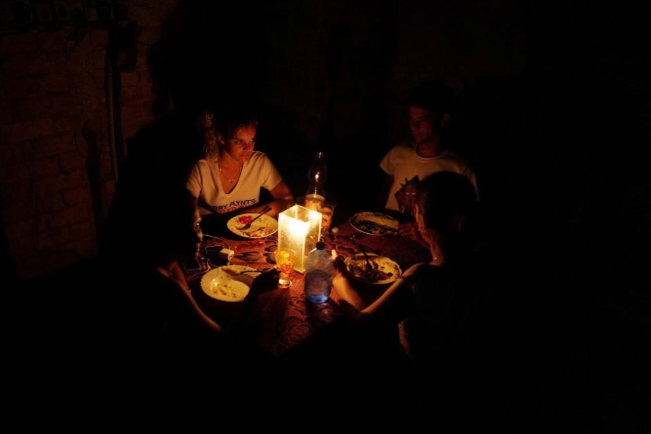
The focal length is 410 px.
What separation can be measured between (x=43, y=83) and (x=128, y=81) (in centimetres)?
73

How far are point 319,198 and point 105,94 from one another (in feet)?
8.07

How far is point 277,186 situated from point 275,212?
1.85 feet

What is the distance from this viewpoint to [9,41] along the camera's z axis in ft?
10.3

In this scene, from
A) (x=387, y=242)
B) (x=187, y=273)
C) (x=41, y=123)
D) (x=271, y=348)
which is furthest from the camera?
(x=41, y=123)

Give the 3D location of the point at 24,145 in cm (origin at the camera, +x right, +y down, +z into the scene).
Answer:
(-252, -60, 344)

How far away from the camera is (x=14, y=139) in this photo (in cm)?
338

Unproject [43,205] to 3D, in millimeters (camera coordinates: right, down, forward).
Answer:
(-2545, -107, 3703)

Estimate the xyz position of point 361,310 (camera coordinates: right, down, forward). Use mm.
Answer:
(182, 467, 2053)

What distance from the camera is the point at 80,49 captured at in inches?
139

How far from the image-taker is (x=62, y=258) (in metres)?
3.98

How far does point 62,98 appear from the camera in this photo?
3541mm

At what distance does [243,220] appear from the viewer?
9.36ft

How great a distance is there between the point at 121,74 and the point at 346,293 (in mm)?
3176

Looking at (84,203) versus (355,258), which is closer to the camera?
(355,258)

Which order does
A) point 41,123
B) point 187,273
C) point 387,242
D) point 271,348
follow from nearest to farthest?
1. point 271,348
2. point 187,273
3. point 387,242
4. point 41,123

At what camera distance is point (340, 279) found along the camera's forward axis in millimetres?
2223

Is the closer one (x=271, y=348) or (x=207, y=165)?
(x=271, y=348)

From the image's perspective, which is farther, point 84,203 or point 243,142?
point 84,203

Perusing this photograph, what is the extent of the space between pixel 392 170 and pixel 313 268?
77.8 inches

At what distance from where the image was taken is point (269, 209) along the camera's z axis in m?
3.06

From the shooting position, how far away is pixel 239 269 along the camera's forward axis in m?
2.29

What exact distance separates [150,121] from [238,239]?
229cm
